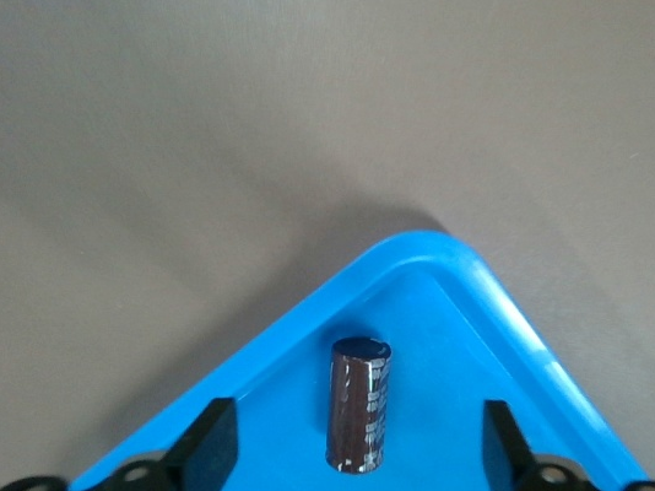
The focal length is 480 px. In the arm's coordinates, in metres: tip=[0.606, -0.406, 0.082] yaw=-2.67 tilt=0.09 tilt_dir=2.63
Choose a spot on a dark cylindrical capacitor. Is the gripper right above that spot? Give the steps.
Dark cylindrical capacitor: at (358, 404)
Going straight down, the gripper lands at: (360, 364)
Error right in the picture ≈ -0.002 m
Error up in the picture ≈ -0.021 m
Picture right, in the arm's axes = (cos(yaw), sin(yaw)) = (cos(-2.67), sin(-2.67)) = (-0.891, -0.454)
Picture up, in the arm's axes = (-sin(yaw), cos(yaw)) = (0.454, -0.891)
Move = error right * picture right + error up * picture up = -0.002 * (-0.891, -0.454) + (-0.021) * (0.454, -0.891) = (-0.008, 0.020) m
New position = tip + move = (0.606, -0.406) + (-0.008, 0.020) = (0.598, -0.386) m
Length of the move = sqrt((-0.008)^2 + 0.020^2) = 0.022 m
Lined up (within 0.02 m)? 0.022 >= 0.02, so no
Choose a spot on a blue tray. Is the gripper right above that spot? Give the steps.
Blue tray: at (434, 252)
Going straight down, the gripper lands at: (360, 364)
Error right in the picture ≈ 0.034 m
Error up in the picture ≈ 0.052 m
Picture right, in the arm's axes = (cos(yaw), sin(yaw)) = (cos(-2.67), sin(-2.67)) = (-0.891, -0.454)
Picture up, in the arm's axes = (-sin(yaw), cos(yaw)) = (0.454, -0.891)
Move = error right * picture right + error up * picture up = 0.034 * (-0.891, -0.454) + 0.052 * (0.454, -0.891) = (-0.007, -0.062) m
New position = tip + move = (0.606, -0.406) + (-0.007, -0.062) = (0.599, -0.468) m
Length of the move = sqrt((-0.007)^2 + (-0.062)^2) = 0.062 m
Lined up (within 0.02 m)? 0.062 >= 0.02, so no
